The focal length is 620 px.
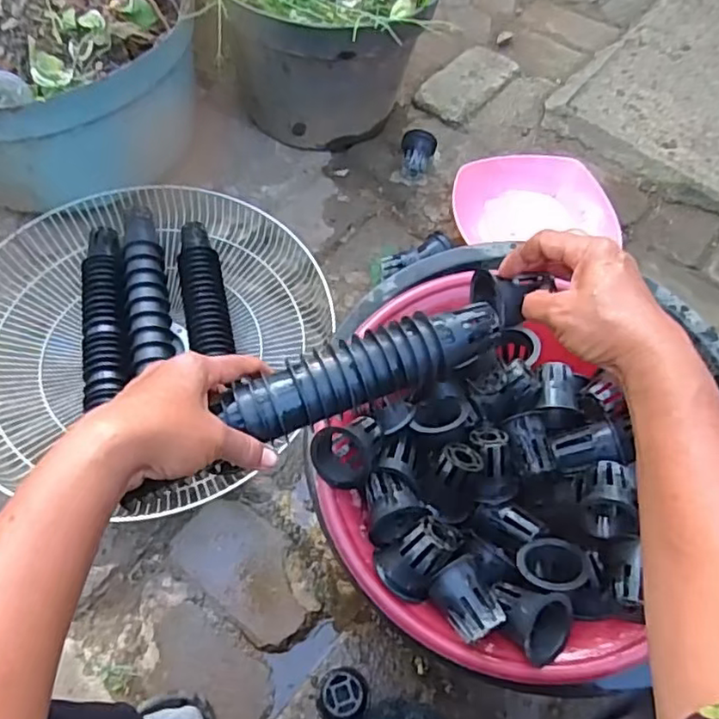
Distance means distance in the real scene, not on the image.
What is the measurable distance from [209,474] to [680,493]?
50.5 cm

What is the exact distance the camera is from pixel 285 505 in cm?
70.7

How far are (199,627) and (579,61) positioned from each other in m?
1.11

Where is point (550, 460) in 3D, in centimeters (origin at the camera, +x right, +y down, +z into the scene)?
(16.3, 8.6, 52.6)

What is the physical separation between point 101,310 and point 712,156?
94.9 centimetres

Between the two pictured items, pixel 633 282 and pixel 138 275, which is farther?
pixel 138 275

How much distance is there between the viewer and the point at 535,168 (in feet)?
2.95

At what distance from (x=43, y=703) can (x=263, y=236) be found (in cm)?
67.5

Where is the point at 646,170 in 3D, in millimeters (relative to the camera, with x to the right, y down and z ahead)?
(456, -300, 982)

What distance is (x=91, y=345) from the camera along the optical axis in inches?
28.65

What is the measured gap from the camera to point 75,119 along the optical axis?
2.286ft

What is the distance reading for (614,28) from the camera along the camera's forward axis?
3.826ft

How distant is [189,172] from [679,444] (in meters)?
0.80

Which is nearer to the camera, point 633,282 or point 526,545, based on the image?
point 633,282

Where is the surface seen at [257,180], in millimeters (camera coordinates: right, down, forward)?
(-154, -270, 931)

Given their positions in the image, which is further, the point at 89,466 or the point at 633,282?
the point at 633,282

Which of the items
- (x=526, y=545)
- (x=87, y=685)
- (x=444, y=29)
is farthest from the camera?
(x=444, y=29)

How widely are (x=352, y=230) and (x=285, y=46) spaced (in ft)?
0.83

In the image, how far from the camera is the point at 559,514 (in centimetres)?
51.9

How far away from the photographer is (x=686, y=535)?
0.934 feet

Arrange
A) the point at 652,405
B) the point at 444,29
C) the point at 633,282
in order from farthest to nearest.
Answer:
the point at 444,29
the point at 633,282
the point at 652,405

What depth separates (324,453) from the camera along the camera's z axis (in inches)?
19.44

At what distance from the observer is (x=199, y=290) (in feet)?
2.53
